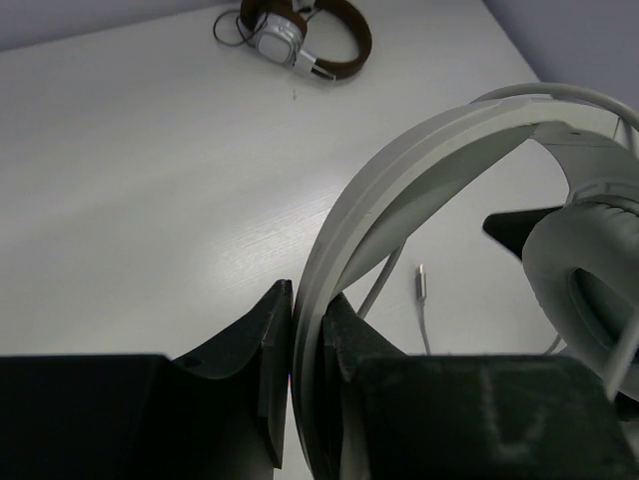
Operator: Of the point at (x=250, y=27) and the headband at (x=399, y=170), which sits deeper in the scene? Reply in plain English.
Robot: Between the headband at (x=399, y=170) and the point at (x=250, y=27), the one that lies farther from the camera is the point at (x=250, y=27).
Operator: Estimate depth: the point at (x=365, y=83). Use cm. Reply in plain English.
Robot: In this image, the depth of the point at (x=365, y=83) is roughly 61.2 cm.
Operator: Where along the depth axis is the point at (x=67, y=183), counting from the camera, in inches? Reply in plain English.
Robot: The camera sees the point at (x=67, y=183) at a depth of 18.2 in.
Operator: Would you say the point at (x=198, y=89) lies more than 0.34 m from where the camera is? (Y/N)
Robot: Y.
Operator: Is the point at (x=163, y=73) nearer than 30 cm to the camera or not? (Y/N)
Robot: N.
